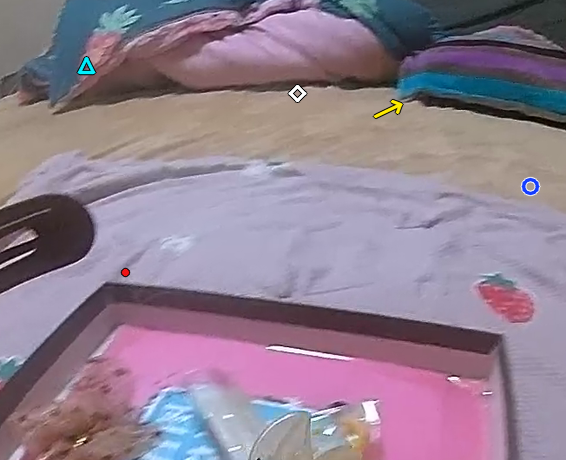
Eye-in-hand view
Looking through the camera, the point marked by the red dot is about 47.9 cm away.
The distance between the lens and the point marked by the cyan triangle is 128.4 cm.
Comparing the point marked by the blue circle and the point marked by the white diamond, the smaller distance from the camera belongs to the point marked by the blue circle.
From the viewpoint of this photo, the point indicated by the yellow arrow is 111.5 cm away.
